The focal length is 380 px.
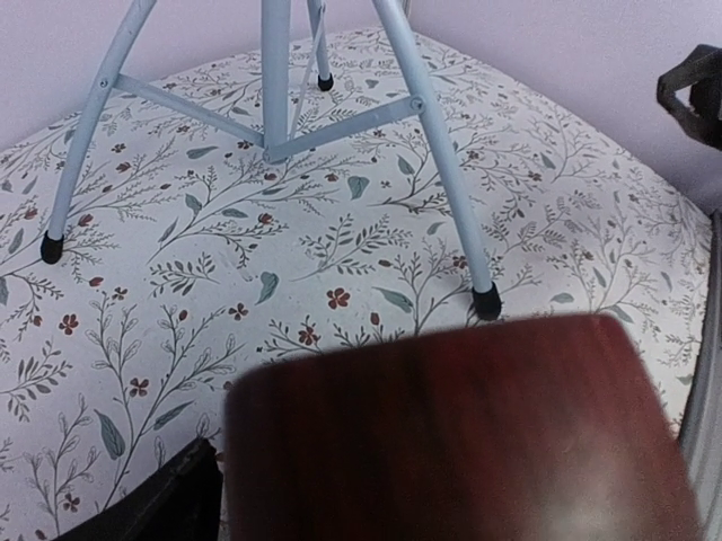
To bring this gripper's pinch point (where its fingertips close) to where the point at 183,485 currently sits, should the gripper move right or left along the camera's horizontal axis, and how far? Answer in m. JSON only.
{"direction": "left", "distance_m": 0.040}

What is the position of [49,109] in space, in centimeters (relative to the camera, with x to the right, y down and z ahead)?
(-39.9, -20.2, 35.7)

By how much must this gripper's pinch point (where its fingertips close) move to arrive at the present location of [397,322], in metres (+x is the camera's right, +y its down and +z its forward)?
(0.026, -0.013, 0.164)

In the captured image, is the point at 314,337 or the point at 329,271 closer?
the point at 314,337

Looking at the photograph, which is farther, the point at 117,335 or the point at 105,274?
the point at 105,274

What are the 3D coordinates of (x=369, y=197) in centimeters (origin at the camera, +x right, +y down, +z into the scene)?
(1.0, -6.0, 33.3)

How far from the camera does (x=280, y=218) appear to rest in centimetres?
30.4

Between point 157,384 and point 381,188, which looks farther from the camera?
point 381,188

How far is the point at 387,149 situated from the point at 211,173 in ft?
0.58

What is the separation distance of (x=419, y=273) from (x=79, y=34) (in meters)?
0.49

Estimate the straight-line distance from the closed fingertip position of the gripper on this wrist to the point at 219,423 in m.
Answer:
0.14

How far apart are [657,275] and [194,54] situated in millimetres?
661

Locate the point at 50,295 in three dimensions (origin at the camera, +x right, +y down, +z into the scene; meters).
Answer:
(-0.235, 0.023, 0.229)

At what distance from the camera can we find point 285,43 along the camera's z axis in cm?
22.3

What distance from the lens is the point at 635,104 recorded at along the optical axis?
48.7 cm

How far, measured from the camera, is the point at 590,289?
0.30 metres

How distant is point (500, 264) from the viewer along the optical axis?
0.30 meters

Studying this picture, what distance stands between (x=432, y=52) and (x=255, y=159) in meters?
0.44

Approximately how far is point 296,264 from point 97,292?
0.15m

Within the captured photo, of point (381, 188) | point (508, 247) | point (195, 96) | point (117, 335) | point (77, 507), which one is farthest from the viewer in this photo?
point (195, 96)

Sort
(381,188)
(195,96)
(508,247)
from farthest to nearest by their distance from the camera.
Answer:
1. (195,96)
2. (381,188)
3. (508,247)

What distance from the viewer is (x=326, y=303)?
260 mm

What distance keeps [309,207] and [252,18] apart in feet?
1.32

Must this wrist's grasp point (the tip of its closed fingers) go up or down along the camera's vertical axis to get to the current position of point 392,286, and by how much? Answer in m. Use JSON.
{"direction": "up", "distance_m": 0.037}

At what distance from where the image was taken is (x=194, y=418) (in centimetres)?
19.9

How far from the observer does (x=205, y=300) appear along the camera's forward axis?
24.9 centimetres

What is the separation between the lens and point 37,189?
29.4cm
